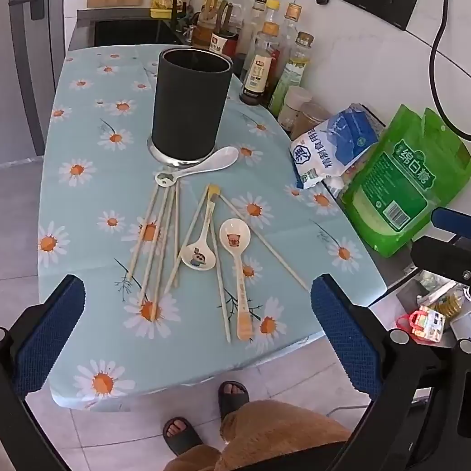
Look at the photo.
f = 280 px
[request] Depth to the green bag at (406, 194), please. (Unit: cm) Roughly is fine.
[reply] 34 centimeters
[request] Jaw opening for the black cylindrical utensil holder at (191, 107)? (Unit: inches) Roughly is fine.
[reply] 4 inches
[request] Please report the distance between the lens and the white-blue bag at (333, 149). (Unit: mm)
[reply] 447 millimeters
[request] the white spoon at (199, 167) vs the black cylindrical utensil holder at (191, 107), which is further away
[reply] The white spoon
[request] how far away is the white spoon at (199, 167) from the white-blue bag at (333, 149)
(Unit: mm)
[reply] 237 millimeters
